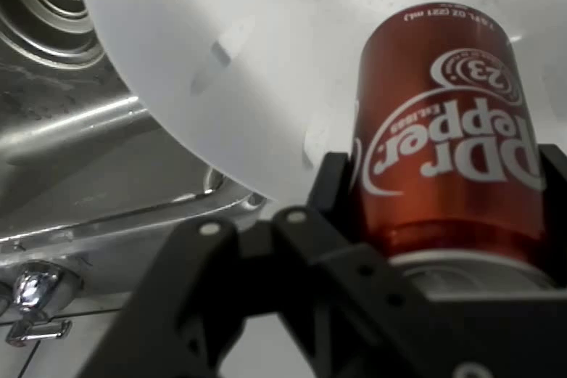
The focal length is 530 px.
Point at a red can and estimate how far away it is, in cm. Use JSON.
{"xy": [447, 178], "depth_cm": 12.9}
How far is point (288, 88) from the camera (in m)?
0.25
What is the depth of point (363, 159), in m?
0.15
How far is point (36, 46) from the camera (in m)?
0.49
